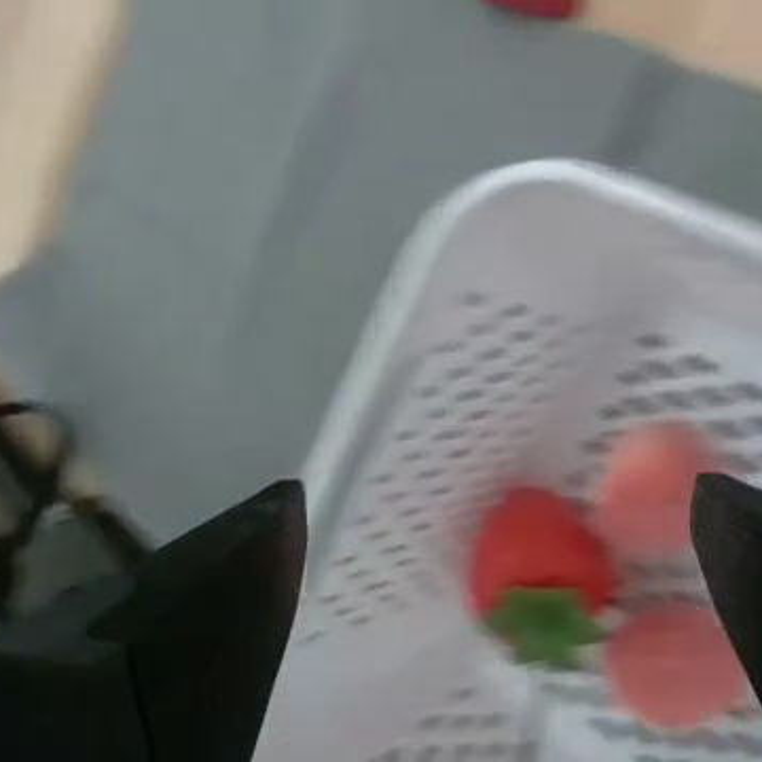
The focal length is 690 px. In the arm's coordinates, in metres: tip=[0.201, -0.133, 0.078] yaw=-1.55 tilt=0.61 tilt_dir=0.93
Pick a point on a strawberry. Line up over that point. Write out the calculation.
Strawberry: pixel (538, 561)
Going straight down, the gripper lands at: (619, 462)
Offset right in the image ≈ -0.017 m
Offset up in the image ≈ -0.025 m
Image right, in the arm's axes = (cos(yaw), sin(yaw)) = (cos(-1.55), sin(-1.55)) = (0.021, -1.000)
Image up, in the arm's axes = (-sin(yaw), cos(yaw)) = (1.000, 0.021)
Move = offset right · image right + offset up · image up = -0.017 · (0.021, -1.000) + (-0.025) · (1.000, 0.021) = (-0.025, 0.016) m
New position = tip + move = (0.201, -0.133) + (-0.025, 0.016) = (0.176, -0.117) m
Distance to move = √((-0.025)² + 0.016²) = 0.030 m
Lined up before the move (within 0.02 m)? 0.030 ≥ 0.02, so no
